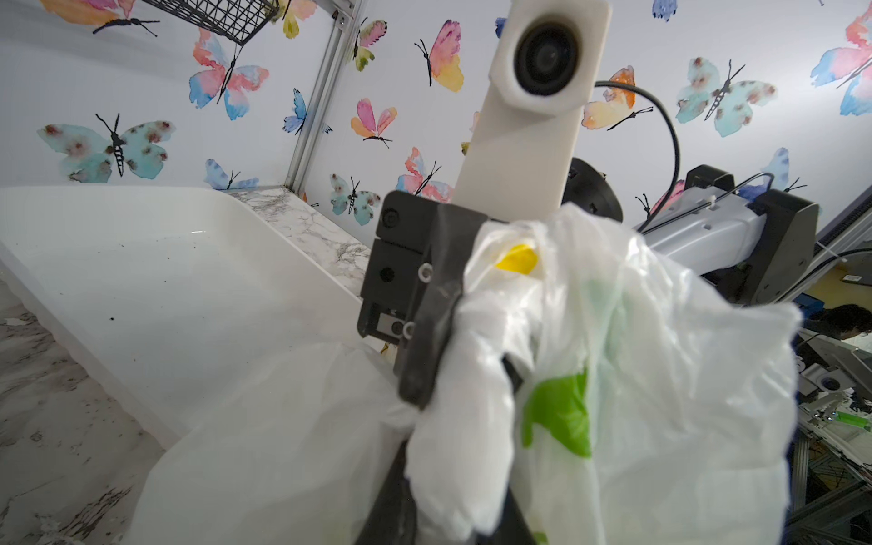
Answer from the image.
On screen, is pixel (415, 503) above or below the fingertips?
In the photo, pixel (415, 503) is below the fingertips.

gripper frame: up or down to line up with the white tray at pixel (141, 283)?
You'd move down.

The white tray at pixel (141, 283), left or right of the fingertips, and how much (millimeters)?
From here, 350 mm left.

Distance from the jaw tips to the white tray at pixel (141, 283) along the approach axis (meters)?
Looks like 0.254 m.

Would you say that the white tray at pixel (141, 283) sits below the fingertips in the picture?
No.

